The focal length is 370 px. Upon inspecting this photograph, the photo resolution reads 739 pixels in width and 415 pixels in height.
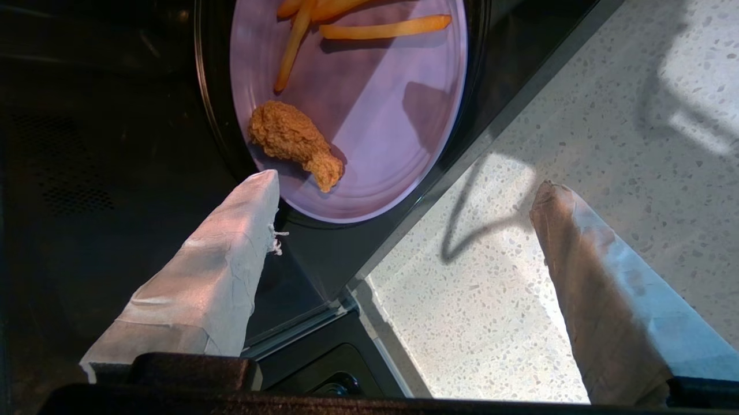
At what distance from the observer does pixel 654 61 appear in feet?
0.653

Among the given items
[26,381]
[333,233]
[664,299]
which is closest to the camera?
[664,299]

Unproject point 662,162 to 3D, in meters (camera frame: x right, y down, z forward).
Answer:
(0.163, -0.027, 0.205)

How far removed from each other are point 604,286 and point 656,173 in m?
0.169

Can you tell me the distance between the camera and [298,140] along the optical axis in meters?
0.258

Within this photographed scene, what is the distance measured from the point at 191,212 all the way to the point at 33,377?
0.480 feet

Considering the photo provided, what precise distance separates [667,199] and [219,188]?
1.093 ft

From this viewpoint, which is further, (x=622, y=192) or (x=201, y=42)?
(x=201, y=42)

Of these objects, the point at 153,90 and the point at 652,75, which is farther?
the point at 153,90

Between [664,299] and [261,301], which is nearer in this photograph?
[664,299]

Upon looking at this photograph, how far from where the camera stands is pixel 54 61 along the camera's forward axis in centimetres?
32.3

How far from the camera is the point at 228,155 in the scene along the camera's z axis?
0.349 m

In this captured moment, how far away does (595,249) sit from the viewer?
0.091m

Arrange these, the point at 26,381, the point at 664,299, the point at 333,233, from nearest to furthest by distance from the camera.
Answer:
1. the point at 664,299
2. the point at 26,381
3. the point at 333,233

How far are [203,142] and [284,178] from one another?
0.404 feet

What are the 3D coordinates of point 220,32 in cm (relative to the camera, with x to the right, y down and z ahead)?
(-12.9, -15.3, 31.7)

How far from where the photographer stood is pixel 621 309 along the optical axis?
3.07 inches

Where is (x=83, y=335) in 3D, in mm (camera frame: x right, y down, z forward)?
(-175, 76, 225)

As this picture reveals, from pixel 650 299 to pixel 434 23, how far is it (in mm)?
168

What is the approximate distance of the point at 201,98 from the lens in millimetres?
355

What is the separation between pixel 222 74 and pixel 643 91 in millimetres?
316

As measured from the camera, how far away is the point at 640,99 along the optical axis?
20.6 cm

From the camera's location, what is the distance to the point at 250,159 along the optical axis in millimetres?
325
